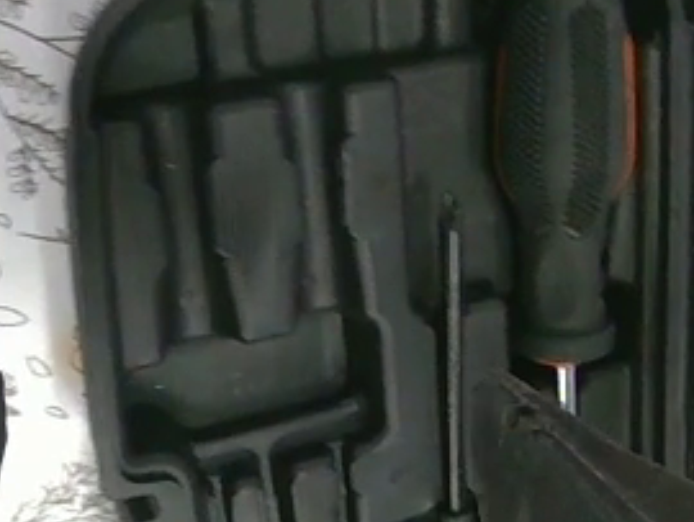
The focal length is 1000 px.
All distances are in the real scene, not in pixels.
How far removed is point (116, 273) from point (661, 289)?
134mm

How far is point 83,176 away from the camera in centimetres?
18.6

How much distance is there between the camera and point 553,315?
0.242 metres

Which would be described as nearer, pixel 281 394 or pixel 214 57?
pixel 214 57

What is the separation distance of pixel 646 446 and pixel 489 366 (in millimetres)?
54

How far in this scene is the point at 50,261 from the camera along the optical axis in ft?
0.710

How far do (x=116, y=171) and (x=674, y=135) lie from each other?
0.129 m

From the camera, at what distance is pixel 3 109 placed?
20.5 centimetres

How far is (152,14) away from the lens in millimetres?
200

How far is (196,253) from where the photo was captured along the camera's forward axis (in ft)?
0.676

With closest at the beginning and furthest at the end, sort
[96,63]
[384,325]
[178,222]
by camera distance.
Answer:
[96,63] → [178,222] → [384,325]

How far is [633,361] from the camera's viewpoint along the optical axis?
258 millimetres

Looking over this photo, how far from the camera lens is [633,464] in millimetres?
110

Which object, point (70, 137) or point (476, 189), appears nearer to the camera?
point (70, 137)

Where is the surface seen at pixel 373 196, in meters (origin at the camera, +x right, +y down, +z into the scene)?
(0.005, -0.014, 0.217)

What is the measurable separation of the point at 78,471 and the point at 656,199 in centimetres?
15.2

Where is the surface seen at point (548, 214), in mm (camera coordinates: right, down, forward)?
(46, -11, 233)

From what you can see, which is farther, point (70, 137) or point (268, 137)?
point (268, 137)

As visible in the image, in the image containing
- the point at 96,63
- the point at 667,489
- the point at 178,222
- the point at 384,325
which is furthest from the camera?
the point at 384,325

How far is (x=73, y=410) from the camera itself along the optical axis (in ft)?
0.744

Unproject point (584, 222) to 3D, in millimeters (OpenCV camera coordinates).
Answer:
(54, -9, 233)

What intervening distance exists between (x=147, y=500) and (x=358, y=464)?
2.03 inches

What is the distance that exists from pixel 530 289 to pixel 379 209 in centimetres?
4.7
